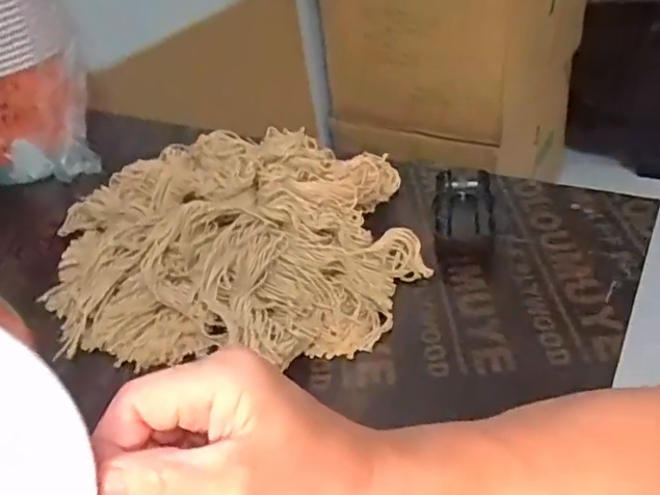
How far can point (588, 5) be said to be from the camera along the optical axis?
6.377 ft

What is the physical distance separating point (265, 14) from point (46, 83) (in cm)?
63.8

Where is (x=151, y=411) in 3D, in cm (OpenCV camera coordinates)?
(-7.0, 6.4, 23.5)

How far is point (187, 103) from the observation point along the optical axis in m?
1.421

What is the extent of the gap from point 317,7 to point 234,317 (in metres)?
0.989

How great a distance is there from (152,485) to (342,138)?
4.294ft

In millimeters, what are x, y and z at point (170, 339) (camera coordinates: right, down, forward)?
(-121, 70, 459)

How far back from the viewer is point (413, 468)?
0.248 meters

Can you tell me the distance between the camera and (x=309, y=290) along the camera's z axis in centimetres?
45.2

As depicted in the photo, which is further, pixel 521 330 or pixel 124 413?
pixel 521 330

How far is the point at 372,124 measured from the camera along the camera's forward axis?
146.8 centimetres

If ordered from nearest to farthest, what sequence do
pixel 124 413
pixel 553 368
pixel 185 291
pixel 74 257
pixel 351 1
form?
pixel 124 413 < pixel 553 368 < pixel 185 291 < pixel 74 257 < pixel 351 1

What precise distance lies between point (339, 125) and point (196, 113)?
1.120ft

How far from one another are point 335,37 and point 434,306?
1.021 metres

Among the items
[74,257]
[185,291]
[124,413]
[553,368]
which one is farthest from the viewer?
[74,257]

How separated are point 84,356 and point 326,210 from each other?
0.745 ft

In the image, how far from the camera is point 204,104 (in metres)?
1.424

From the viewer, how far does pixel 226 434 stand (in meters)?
0.232

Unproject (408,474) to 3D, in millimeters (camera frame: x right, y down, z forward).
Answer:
(32, 93, 247)

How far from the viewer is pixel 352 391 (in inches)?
16.36

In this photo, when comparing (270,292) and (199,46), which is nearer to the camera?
(270,292)

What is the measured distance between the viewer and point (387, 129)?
4.826 ft

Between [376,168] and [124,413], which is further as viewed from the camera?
[376,168]
